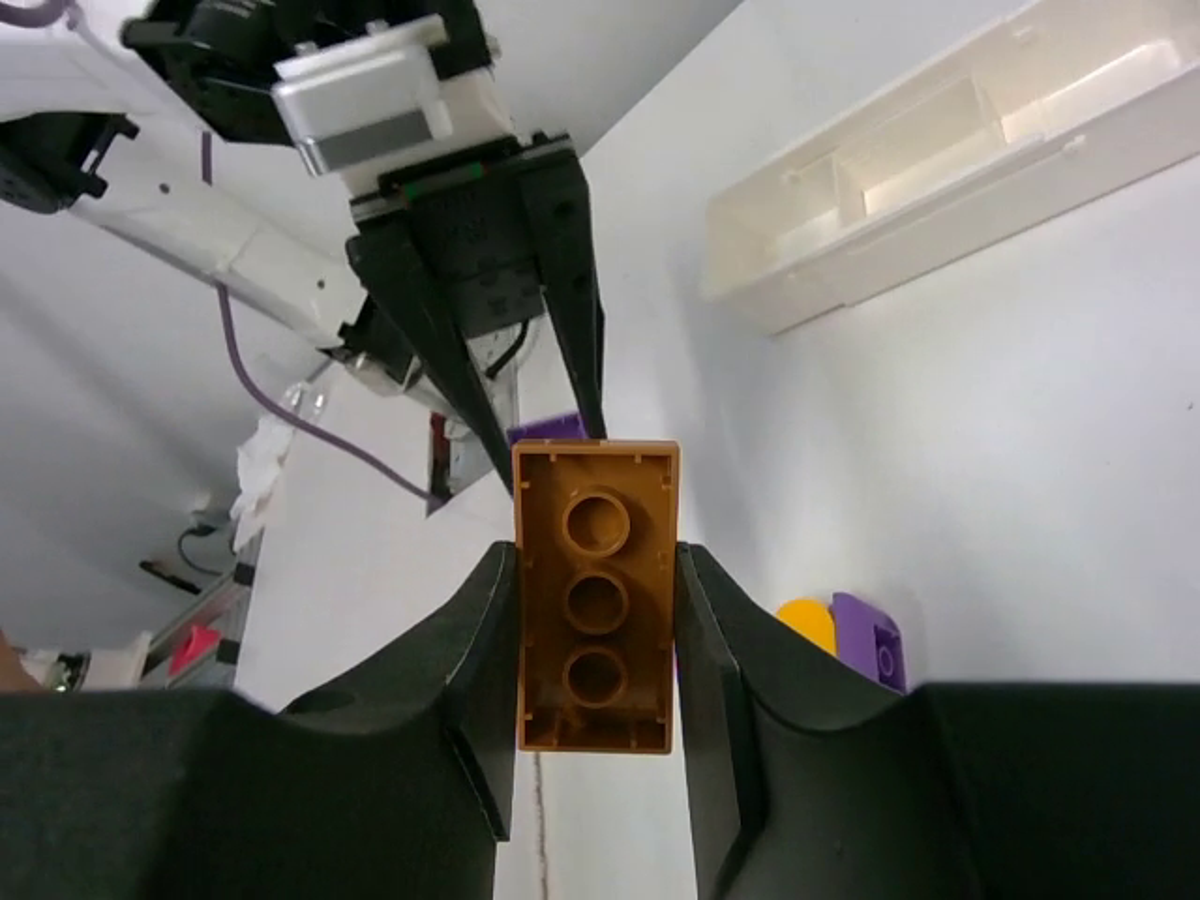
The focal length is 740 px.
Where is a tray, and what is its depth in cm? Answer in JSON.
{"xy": [884, 235], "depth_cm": 40.0}
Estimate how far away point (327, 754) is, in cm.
4.2
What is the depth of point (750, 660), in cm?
8.8
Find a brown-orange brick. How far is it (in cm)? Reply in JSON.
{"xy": [597, 563], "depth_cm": 14.2}
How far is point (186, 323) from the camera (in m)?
1.058
